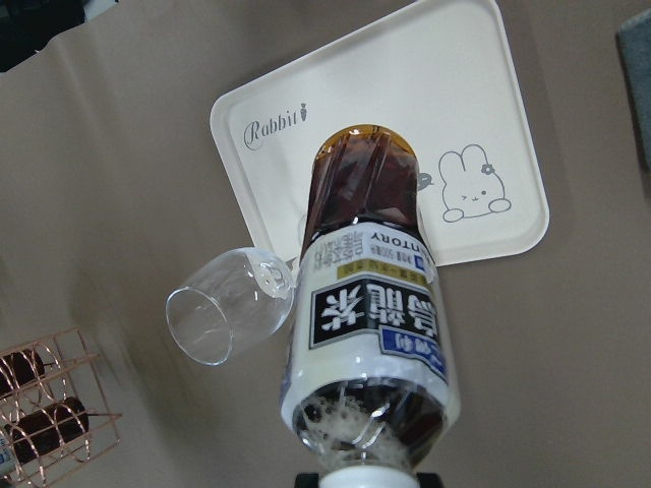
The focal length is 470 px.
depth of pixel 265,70 18.5 inches
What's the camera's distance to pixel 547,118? 14.5 inches
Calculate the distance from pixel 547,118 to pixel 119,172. 20.2 inches
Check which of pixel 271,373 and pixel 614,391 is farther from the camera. pixel 271,373
